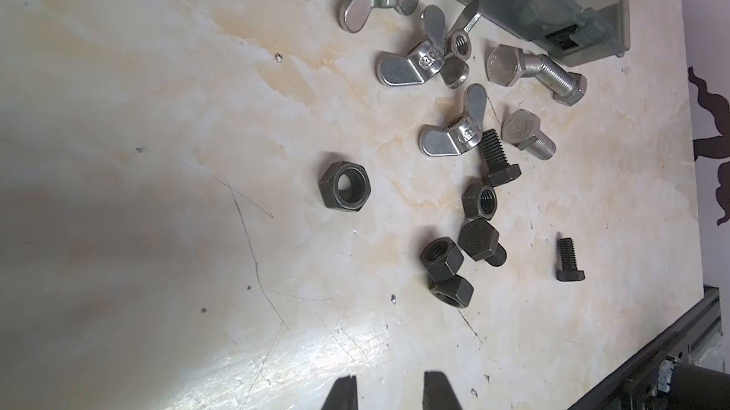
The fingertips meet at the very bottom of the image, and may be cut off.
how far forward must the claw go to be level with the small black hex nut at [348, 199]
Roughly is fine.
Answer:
87 mm forward.
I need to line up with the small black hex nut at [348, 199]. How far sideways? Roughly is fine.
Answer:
From here, 17 mm left.
